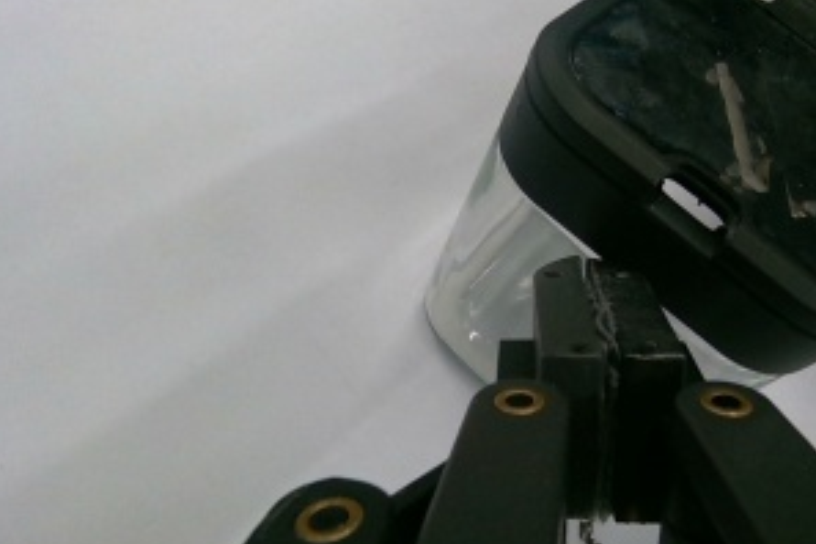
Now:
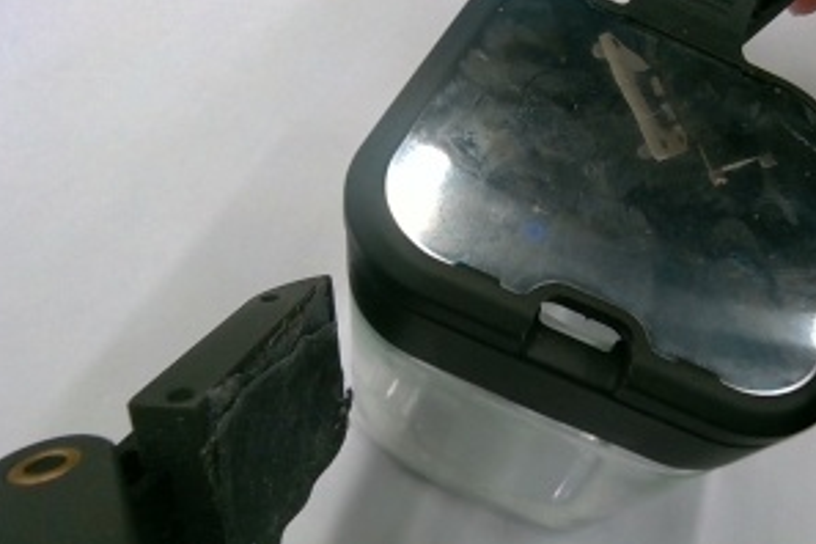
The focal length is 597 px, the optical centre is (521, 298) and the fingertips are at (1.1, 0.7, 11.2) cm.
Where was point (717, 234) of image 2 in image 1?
[815, 174]
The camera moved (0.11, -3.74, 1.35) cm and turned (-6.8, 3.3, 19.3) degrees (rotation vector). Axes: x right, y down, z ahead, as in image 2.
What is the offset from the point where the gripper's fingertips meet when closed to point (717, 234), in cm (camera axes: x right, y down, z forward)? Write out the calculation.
In image 1: (815, 174)
Lens distortion: small
With the camera's turn undone = (815, 174) rotated by (6.8, -3.3, -19.3) degrees = (715, 16)
Parallax in y = 16 - 234 = -218 px
Pixels from centre = 16 - 298 = -282 px
Depth = (focal length * move down - pixels from centre * move ahead) / parallax = (597 * (-3.74) - (-282) * 1.35) / (-218) = (-2232.78 - (-380.7)) / (-218) = -1852.08 / (-218) = 8.5 cm
Right of the camera = (x - centre x) * depth / focal length = (717 - 521) * 8.5 / 597 = 2.8 cm
Down from the camera = (y - centre y) * depth / focal length = (234 - 298) * 8.5 / 597 = -0.9 cm
From the fingertips = (right, down, depth) - fingertips = (2.8, -0.9, 8.5) - (1.1, 0.7, 11.2) = (1.7, -1.6, -2.7) cm
Is that point where the fingertips would close? no
